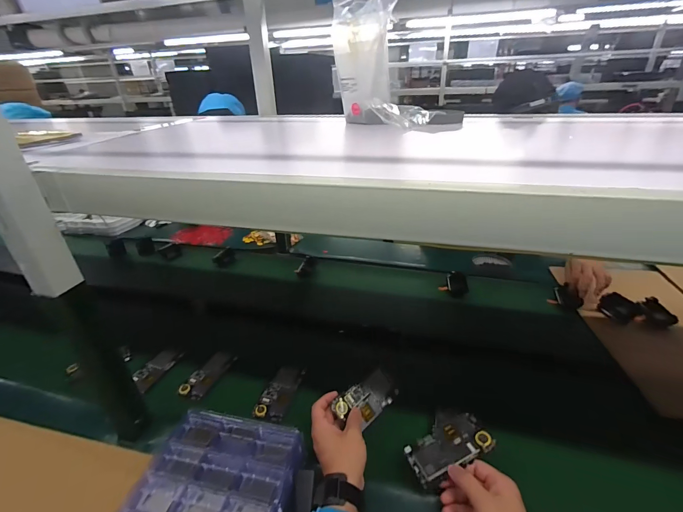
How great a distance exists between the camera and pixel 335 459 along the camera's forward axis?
461 mm

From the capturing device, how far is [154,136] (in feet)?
2.375

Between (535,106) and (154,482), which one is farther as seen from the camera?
(535,106)

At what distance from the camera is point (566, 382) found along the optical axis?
0.761 metres

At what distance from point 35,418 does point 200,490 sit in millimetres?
442

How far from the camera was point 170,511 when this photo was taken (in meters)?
0.431

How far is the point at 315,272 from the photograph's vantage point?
3.476 feet

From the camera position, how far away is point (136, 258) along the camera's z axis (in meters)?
1.182

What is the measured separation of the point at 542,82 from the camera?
950 millimetres

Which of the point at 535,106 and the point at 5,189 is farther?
the point at 535,106

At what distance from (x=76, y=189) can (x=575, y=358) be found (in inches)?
38.72

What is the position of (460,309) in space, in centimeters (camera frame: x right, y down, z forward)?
(32.8, 14.7, 89.9)

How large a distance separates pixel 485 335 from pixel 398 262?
33.6cm

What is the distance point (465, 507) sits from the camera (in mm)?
439

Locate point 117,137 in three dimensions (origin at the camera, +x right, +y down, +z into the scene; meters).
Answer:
(-0.457, -0.242, 0.665)

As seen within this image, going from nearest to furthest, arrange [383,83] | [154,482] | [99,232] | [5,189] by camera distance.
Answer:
1. [5,189]
2. [154,482]
3. [383,83]
4. [99,232]

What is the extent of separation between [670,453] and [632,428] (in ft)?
0.199

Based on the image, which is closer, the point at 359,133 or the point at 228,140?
the point at 359,133

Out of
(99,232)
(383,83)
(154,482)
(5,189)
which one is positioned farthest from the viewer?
(99,232)

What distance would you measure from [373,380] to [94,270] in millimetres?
1135

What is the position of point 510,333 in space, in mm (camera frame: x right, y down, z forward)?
(438, 202, 846)

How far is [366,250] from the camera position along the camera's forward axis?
1.086 meters

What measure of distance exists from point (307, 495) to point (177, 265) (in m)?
1.005
